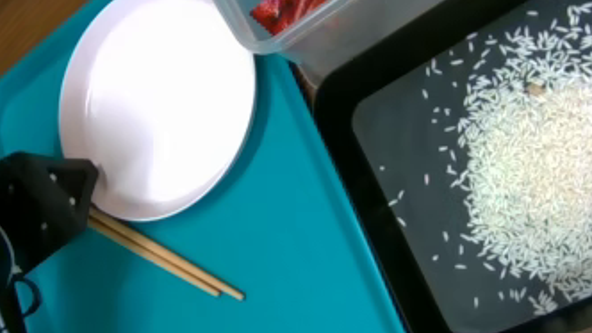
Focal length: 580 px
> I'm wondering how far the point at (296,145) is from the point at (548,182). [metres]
Approximately 0.159 metres.
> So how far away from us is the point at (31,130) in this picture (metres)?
Approximately 0.516 metres.
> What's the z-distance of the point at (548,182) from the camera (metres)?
Approximately 0.330 metres.
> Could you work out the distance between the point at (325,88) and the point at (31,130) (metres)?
Approximately 0.300 metres.
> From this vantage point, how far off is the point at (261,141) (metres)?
Approximately 0.414 metres.
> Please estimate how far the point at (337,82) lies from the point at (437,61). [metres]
Approximately 0.063 metres.
